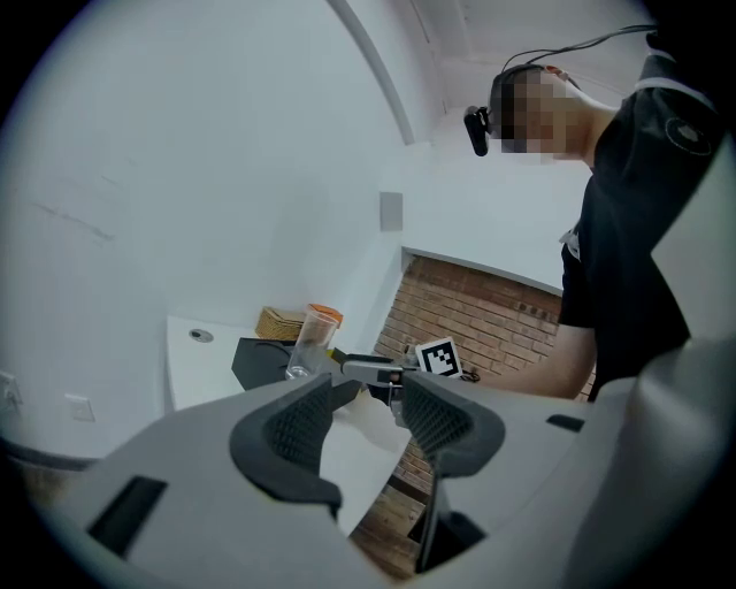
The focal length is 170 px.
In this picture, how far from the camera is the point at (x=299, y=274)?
around 66.0 cm
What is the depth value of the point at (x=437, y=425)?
around 6.5 cm
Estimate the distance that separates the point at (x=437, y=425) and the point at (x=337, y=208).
around 79.0 cm
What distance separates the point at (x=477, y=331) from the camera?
around 83.0 cm
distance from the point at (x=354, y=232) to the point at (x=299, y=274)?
around 36.2 cm
